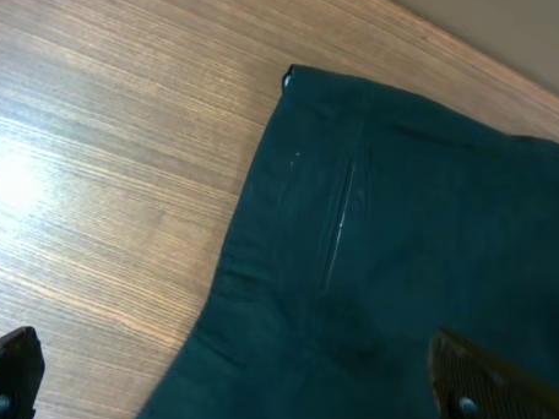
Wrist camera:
How far does the spot at (558, 123) lie from the point of view of this shot?
Options: 458 mm | 949 mm
458 mm
From this vantage point, how far off is the spot at (218, 227)?
Options: 335 mm | 711 mm
335 mm
Tell me: the spot at (380, 157) or the spot at (197, 326), which is nearer the camera?
Options: the spot at (380, 157) | the spot at (197, 326)
the spot at (197, 326)
Say the depth of the spot at (318, 170).
Options: 606 mm | 357 mm
357 mm
What's the camera's distance to the spot at (310, 352)?
Options: 52 mm | 183 mm | 98 mm | 343 mm
343 mm
How far into the scene is the spot at (253, 395), counting from the camera?
Options: 520 mm | 328 mm
328 mm
dist the spot at (558, 123) to the spot at (218, 227)?
Options: 387 mm | 1538 mm | 771 mm
387 mm
